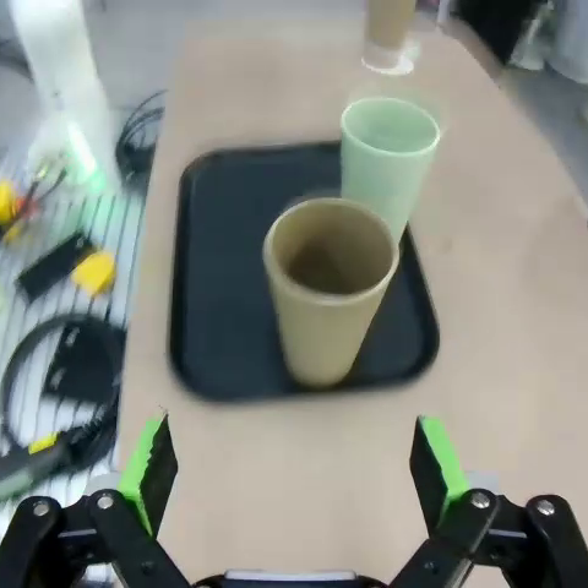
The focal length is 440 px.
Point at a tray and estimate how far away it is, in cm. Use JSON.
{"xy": [224, 346], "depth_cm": 42.3}
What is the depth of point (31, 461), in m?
0.456
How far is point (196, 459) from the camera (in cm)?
36.6
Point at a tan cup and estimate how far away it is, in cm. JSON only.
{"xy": [330, 251], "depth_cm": 34.2}
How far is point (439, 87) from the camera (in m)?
0.663
